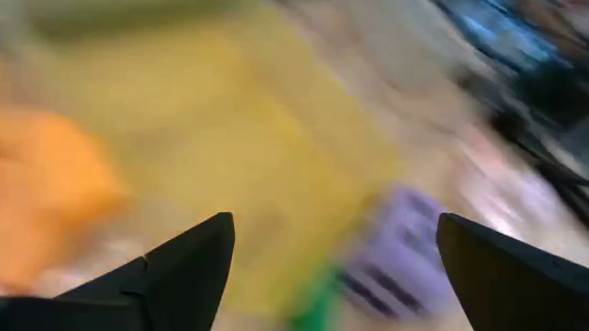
**How much more distant from the viewpoint is pixel [367, 240] than pixel [510, 261]?**
~0.156 metres

**How much farther than pixel [340, 189] is pixel [575, 231] from the camera?**
~0.215 metres

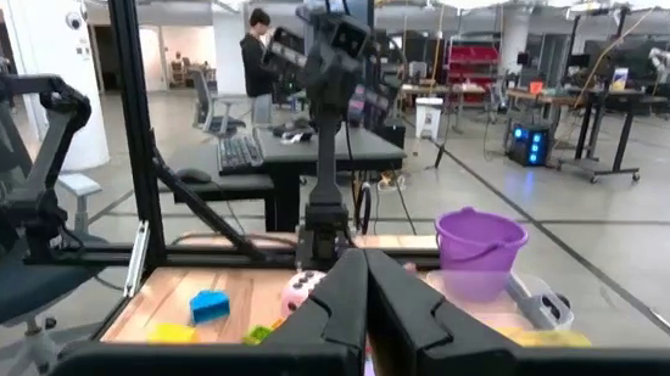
**How much more distant from the viewpoint is pixel [620, 78] than pixel [113, 180]?**
~0.653 metres

**How much farther than pixel [553, 257] is pixel [448, 167] from the camera?**
~1.909 metres

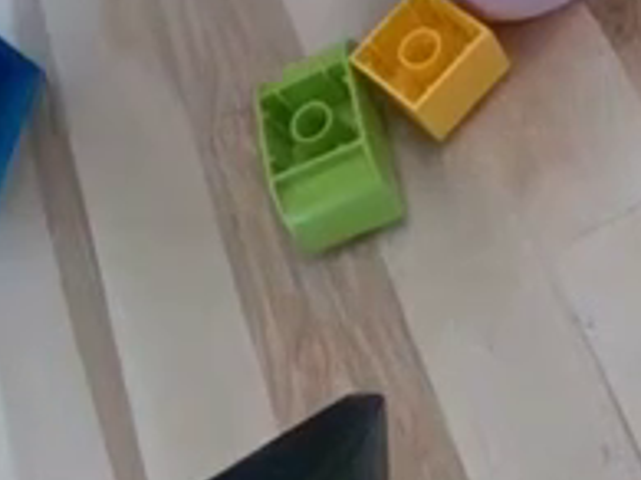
**How much more distant from the viewpoint is pixel [4, 106] than pixel [494, 376]?**
~0.124 metres

**How much farther than pixel [142, 448] is pixel [50, 152] from the camera?**
~0.071 metres

